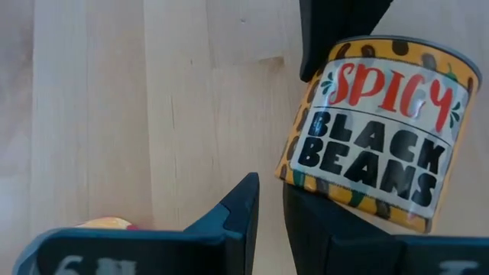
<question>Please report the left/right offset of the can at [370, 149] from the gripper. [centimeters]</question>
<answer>right by 2.6 centimeters</answer>
